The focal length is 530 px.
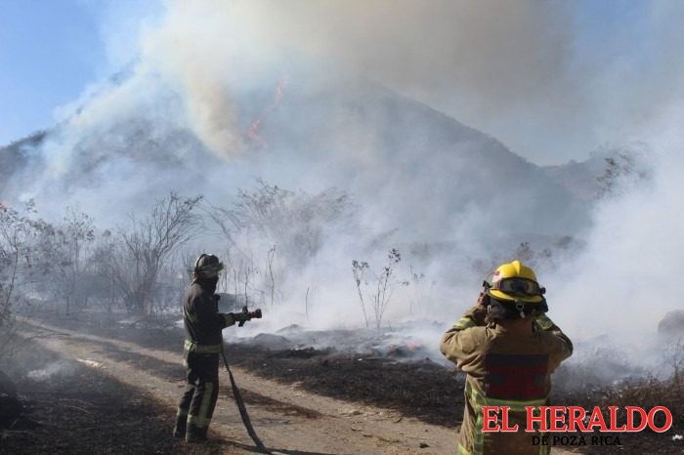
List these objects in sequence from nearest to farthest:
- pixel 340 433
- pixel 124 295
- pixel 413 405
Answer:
pixel 340 433, pixel 413 405, pixel 124 295

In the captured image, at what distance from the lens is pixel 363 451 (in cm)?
567

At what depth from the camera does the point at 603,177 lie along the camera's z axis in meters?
18.6

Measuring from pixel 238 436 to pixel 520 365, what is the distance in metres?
4.11

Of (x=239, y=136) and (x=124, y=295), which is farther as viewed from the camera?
(x=239, y=136)

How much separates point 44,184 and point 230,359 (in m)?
60.5

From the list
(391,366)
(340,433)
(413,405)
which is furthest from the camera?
(391,366)

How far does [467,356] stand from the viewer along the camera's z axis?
285 centimetres

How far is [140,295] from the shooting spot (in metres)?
22.5

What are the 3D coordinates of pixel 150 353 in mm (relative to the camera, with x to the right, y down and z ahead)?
(-4876, 3230, 13430)

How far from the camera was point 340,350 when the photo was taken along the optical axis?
1312cm

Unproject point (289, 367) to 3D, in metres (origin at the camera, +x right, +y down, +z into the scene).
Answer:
(-1.10, 2.95, 11.09)

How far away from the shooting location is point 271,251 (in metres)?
26.4

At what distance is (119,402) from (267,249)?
66.3 ft

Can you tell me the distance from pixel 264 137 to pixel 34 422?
69.8m

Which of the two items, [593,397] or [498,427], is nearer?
[498,427]

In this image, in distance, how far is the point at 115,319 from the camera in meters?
22.0

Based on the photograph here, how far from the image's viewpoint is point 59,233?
2745cm

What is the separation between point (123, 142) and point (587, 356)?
75010 millimetres

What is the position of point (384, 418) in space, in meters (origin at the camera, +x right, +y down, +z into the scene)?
(0.58, 2.63, 7.24)

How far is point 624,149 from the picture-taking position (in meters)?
18.1

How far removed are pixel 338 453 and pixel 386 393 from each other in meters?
2.83

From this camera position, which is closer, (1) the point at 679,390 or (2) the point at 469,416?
(2) the point at 469,416
